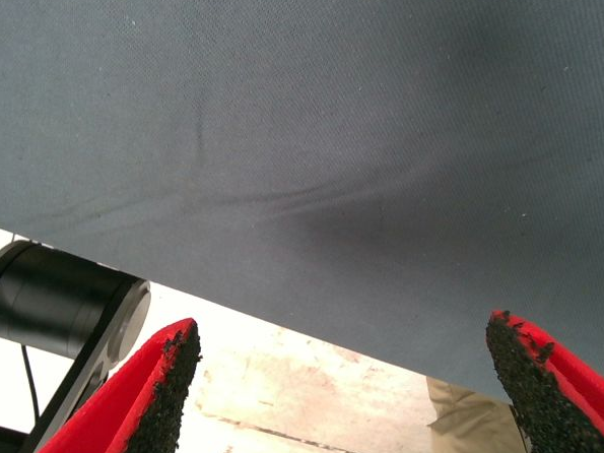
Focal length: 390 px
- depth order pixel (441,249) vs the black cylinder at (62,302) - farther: black cylinder at (62,302)
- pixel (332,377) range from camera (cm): 197.1
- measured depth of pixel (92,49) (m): 0.140
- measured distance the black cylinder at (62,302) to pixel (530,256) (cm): 50.5
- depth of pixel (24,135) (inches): 6.6
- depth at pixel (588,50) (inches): 4.6
